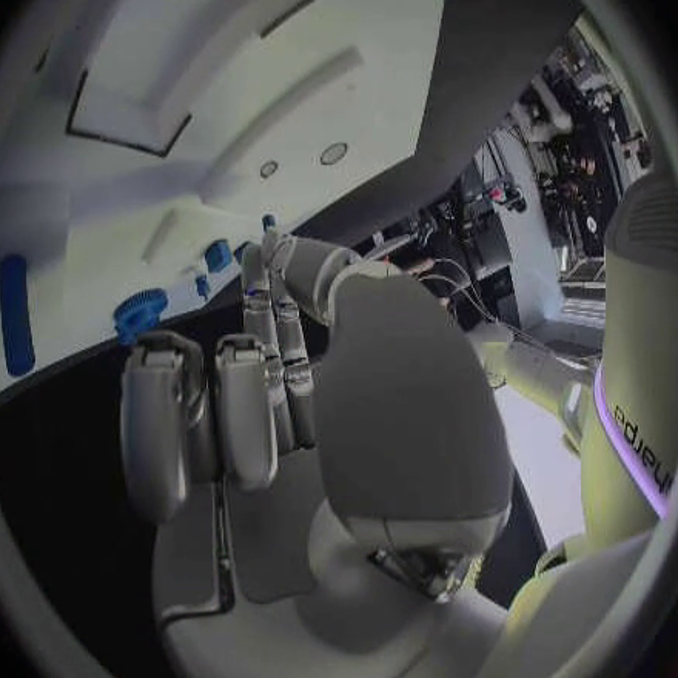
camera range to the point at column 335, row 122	10.2 centimetres.
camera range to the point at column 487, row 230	113.2 centimetres.
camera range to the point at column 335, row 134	11.4 centimetres.
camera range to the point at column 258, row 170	10.7 centimetres.
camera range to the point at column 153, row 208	8.0 centimetres.
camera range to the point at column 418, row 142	17.9 centimetres.
